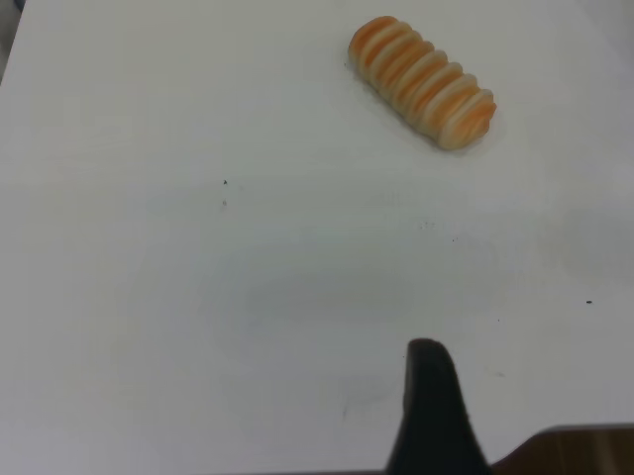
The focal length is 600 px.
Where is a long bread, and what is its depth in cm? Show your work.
Pixel: (424, 80)
Edge pixels: (356, 31), (483, 135)
Span in pixels = √((483 − 356)² + (135 − 31)²) = 164 px
Physical span ≈ 14.7 cm
Distance = focal length × physical span ÷ span in pixels = 600 × 14.7 ÷ 164 = 53.8 cm
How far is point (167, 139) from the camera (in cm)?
52.3
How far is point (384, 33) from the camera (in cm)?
52.5
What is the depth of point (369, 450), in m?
0.087
